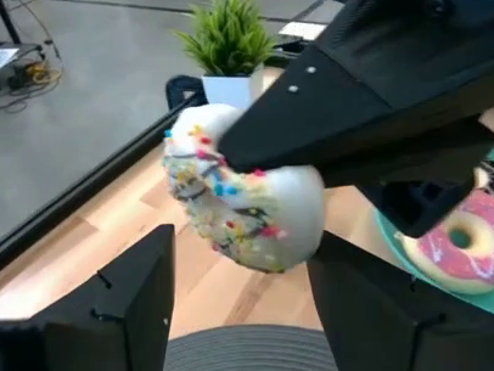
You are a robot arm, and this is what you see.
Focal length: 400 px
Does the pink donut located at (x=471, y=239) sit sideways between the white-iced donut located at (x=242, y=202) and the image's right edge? yes
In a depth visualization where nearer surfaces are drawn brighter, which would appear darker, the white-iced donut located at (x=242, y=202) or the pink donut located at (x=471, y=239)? the pink donut
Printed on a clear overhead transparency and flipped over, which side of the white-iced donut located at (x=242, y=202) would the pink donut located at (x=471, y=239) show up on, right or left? left
